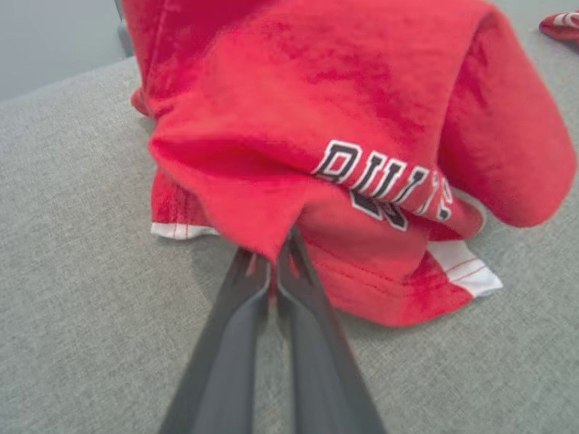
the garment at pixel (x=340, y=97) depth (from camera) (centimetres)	10.5
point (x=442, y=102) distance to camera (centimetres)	10.1
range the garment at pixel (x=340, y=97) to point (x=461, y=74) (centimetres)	3.5
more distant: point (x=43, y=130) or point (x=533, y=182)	point (x=43, y=130)
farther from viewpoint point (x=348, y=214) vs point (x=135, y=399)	point (x=135, y=399)
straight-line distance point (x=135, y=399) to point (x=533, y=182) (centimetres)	16.5
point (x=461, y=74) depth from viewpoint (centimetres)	10.5
